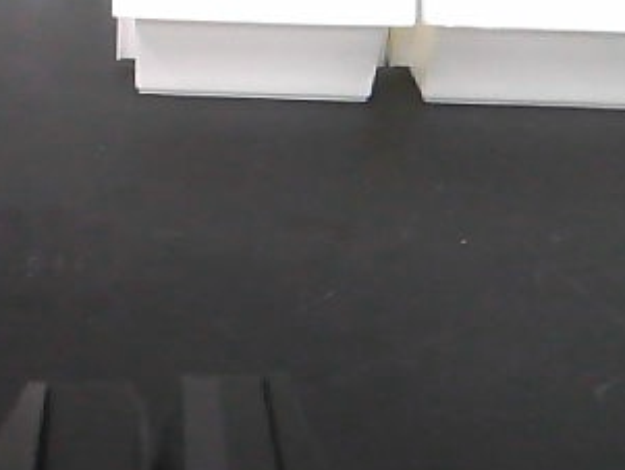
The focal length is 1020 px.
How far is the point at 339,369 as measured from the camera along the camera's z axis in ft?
1.236

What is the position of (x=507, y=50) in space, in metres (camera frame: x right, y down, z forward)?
(0.100, -0.096, 0.556)

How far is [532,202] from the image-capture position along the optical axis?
0.495m

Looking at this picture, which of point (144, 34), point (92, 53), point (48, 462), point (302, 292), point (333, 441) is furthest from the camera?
point (92, 53)

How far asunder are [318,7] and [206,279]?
176 mm

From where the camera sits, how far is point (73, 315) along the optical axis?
38.4cm

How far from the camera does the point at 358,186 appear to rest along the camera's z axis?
49.0cm

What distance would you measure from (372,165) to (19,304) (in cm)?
19.6

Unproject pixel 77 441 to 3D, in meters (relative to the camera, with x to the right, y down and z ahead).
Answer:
(-0.023, 0.021, 0.101)

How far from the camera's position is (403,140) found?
1.758 feet

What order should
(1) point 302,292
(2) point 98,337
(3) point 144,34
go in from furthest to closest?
(3) point 144,34 > (1) point 302,292 > (2) point 98,337

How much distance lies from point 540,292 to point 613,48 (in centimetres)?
18.4

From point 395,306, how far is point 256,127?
0.156 m

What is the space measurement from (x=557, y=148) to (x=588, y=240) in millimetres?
85

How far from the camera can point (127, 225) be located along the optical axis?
17.36 inches

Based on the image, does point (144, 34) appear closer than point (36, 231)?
No

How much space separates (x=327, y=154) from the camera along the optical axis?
1.686 ft

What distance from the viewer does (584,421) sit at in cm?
37.3

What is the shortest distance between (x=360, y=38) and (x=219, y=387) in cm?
44.8

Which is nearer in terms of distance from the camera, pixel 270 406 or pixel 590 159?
pixel 270 406

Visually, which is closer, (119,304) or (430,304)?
(119,304)

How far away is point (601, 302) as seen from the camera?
0.434 meters

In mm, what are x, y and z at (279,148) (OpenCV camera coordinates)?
(-16, -43, 513)
